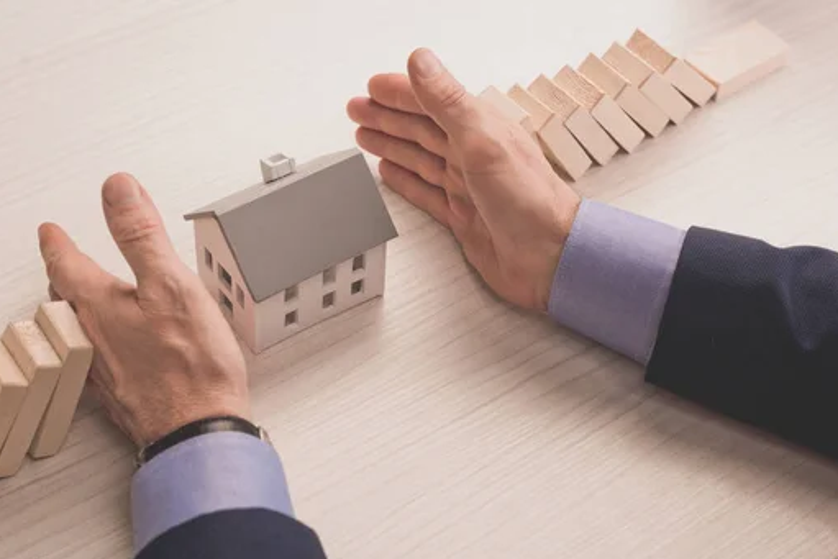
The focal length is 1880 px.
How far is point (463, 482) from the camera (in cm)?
95.4
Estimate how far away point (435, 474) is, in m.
0.96
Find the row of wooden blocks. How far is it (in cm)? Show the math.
Location: (632, 94)
Edge pixels: (514, 120), (786, 45)
Span in the image = √((786 − 514)² + (120 − 45)²) = 282 px
Physical span ≈ 16.9 cm
Distance from the camera = focal length × physical span / span in the image = 1880 × 16.9 / 282 = 112.7 cm
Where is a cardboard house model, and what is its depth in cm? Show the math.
Location: (294, 246)
Edge pixels: (217, 300), (378, 189)
Span in the image = √((378 − 217)² + (300 − 189)²) = 196 px
Physical span ≈ 10.1 cm
Distance from the camera = focal length × physical span / span in the image = 1880 × 10.1 / 196 = 96.9 cm
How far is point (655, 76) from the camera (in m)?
1.13
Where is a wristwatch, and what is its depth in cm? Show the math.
Location: (197, 431)
Edge pixels: (136, 453), (261, 427)
Span in the image = √((261 − 136)² + (453 − 427)²) = 128 px
Physical span ≈ 6.2 cm
Distance from the camera = focal length × physical span / span in the image = 1880 × 6.2 / 128 = 91.1 cm
